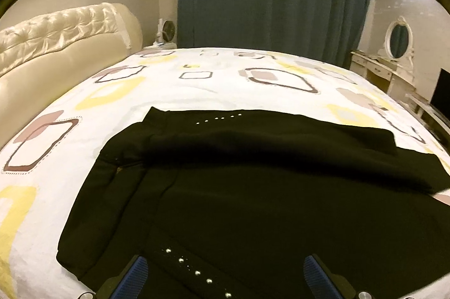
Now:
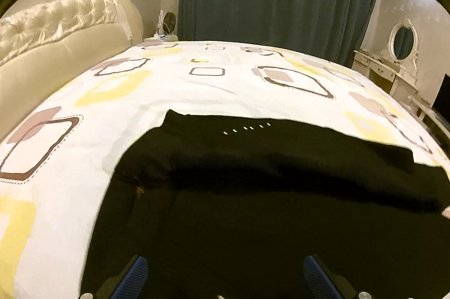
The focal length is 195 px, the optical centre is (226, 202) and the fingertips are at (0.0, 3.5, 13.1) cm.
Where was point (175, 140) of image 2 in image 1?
[152, 130]
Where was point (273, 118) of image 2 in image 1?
[245, 110]
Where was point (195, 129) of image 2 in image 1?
[171, 122]
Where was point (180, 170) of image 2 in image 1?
[151, 152]
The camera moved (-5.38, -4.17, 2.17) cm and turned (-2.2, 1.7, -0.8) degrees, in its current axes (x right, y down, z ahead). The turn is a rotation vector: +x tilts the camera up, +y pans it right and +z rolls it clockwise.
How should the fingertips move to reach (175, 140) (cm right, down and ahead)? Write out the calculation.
Match in image 1: (152, 130)
Lens distortion: too large to triangulate
Depth by eye ~ 24.2 cm
Right of the camera ~ -6.6 cm
Down from the camera ~ -8.2 cm
Offset = (right, down, depth) - fingertips = (-6.6, -8.2, 24.2) - (0.0, 3.5, 13.1) = (-6.6, -11.7, 11.1) cm
Between the fingers? no
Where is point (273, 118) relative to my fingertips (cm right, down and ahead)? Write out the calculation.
Match in image 1: (245, 110)
Lens distortion: too large to triangulate
Depth by eye ~ 30.9 cm
Right of the camera ~ 8.2 cm
Down from the camera ~ -14.5 cm
Offset = (right, down, depth) - fingertips = (8.2, -14.5, 30.9) - (0.0, 3.5, 13.1) = (8.2, -18.0, 17.8) cm
Between the fingers? no
